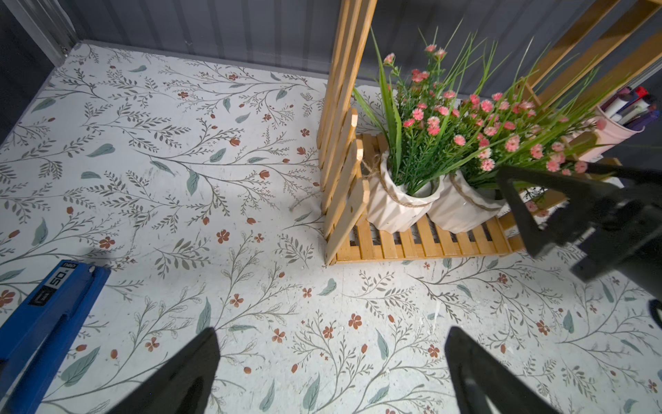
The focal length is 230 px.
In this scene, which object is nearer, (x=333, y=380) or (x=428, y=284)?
(x=333, y=380)

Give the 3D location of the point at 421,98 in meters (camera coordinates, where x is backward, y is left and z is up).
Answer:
(-0.222, -0.087, 0.096)

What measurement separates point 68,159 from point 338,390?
0.44m

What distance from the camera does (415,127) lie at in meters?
0.22

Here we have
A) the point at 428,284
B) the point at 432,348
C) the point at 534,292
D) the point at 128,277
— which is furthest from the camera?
the point at 534,292

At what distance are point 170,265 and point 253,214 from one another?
4.37 inches

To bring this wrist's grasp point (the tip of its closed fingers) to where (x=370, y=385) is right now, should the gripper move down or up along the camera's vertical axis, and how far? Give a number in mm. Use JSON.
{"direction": "down", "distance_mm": 139}

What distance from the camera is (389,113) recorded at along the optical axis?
0.816 ft

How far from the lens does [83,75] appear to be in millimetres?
370

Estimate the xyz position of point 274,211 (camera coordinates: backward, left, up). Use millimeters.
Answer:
(-333, 80, -7)

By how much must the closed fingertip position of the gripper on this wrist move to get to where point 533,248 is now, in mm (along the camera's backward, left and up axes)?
(-101, -171, 17)

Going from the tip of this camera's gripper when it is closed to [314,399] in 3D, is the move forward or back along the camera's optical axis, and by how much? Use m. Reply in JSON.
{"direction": "forward", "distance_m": 0.152}

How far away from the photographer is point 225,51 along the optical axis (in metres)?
0.47

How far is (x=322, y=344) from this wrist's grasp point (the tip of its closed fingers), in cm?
20.3

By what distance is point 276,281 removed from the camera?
0.957 feet

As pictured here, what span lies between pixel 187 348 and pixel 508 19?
2.227 ft

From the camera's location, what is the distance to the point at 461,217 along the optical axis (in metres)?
0.32

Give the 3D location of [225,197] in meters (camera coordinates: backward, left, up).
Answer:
(-0.328, 0.149, 0.012)

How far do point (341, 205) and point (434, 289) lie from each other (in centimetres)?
19.5

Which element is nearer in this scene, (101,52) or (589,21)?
(589,21)

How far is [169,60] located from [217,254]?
363 mm

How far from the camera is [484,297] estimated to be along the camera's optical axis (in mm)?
336

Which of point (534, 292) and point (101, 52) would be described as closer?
point (534, 292)

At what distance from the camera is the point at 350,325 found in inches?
11.24

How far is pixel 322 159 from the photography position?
0.36 metres

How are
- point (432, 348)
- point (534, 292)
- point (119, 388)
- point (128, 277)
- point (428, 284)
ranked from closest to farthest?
point (119, 388) → point (128, 277) → point (432, 348) → point (428, 284) → point (534, 292)

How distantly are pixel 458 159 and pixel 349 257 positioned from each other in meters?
0.17
